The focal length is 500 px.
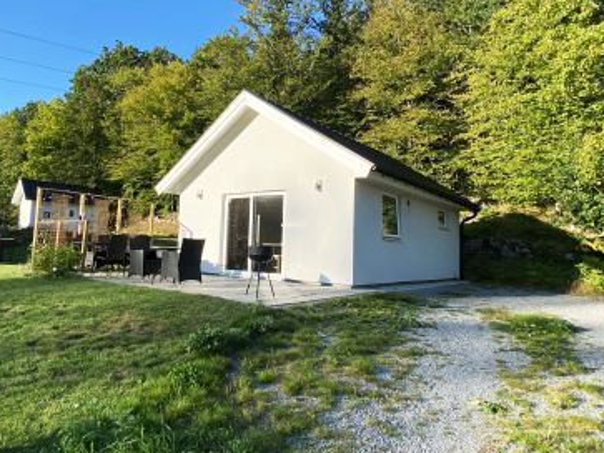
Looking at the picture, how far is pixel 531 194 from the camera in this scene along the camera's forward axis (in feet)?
54.8

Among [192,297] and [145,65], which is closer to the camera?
[192,297]

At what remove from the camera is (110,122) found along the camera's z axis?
34991 millimetres

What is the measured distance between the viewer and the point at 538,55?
15.1 meters

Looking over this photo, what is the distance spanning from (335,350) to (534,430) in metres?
2.20

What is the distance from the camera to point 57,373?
4814 millimetres

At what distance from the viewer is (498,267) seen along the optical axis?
16.4 meters

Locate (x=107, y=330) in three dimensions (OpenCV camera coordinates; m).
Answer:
(-2.46, 1.30, 6.22)

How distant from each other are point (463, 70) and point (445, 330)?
16514 millimetres

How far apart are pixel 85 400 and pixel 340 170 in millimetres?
7426

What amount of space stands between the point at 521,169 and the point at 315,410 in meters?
14.7

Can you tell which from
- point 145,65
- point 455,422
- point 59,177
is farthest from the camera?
point 145,65

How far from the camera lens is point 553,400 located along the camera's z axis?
15.7ft

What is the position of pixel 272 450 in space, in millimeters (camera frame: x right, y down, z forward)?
(-228, 1575, 3654)

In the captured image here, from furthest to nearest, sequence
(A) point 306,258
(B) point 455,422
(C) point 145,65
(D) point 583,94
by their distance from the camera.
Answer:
(C) point 145,65
(D) point 583,94
(A) point 306,258
(B) point 455,422

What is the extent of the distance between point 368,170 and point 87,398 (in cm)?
690

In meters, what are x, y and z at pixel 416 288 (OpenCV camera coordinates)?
(2.57, 1.40, 11.92)

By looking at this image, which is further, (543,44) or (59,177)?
(59,177)

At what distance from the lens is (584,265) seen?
14.7m

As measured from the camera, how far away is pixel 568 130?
49.8ft

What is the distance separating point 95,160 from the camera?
35.3 metres

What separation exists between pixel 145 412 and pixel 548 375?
407 centimetres
